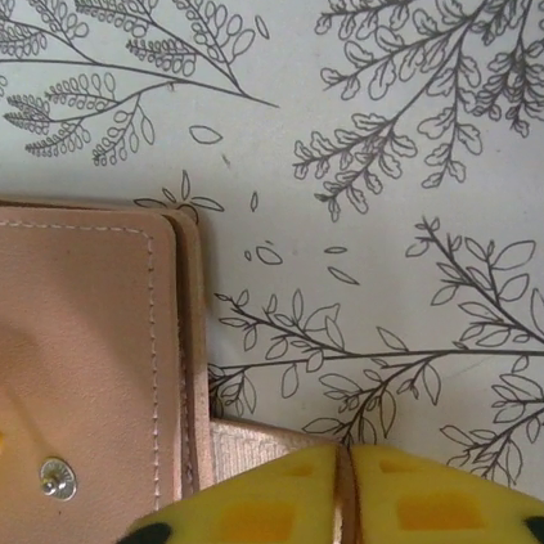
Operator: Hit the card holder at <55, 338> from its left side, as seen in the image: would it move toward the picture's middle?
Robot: Yes
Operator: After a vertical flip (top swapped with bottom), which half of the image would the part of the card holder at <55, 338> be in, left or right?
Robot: Left
